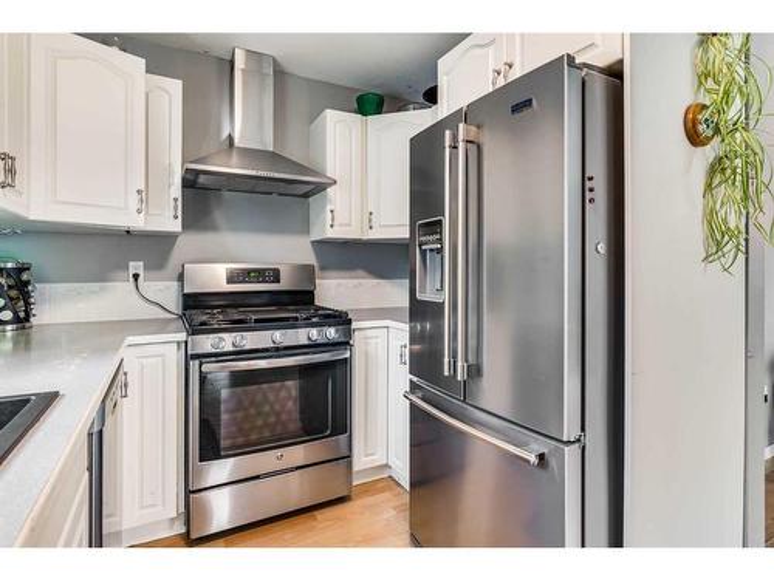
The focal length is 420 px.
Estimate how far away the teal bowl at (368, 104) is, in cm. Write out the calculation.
Edges: (355, 103), (384, 103)
Physical span: about 17.6 cm
Span in pixels = 384 - 355 = 29 px
Distance = focal length * physical span / span in pixels = 420 * 17.6 / 29 = 254.9 cm
